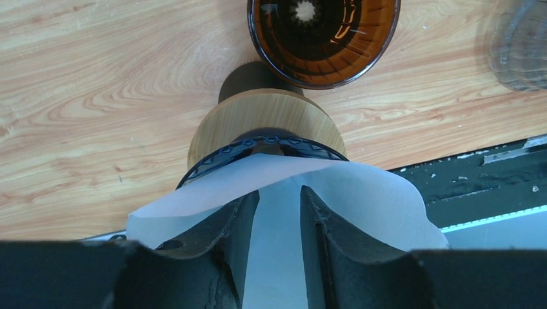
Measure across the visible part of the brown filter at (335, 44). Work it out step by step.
True size ≈ 9.7 cm
Opposite edges: (254, 44), (387, 44)
Apparent size = 387 − 254 = 133 px
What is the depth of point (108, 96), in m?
0.287
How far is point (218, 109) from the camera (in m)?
0.155
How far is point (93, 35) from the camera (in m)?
0.259
